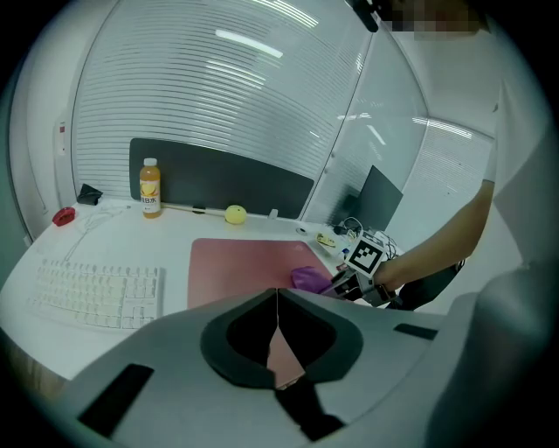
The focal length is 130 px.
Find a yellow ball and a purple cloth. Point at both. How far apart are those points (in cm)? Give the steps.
Yellow ball: at (236, 215), depth ≈ 48.5 cm
Purple cloth: at (307, 279), depth ≈ 35.0 cm
Gap in the image plane ≈ 30.6 cm
Depth gap = 48.5 − 35.0 = 13.5 cm
Straight-line distance = √(gap in the image plane² + depth gap²) = √(30.6² + 13.5²) = 33.4 cm
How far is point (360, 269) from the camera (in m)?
0.232
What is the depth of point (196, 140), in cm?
38.3
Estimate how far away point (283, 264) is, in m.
0.411
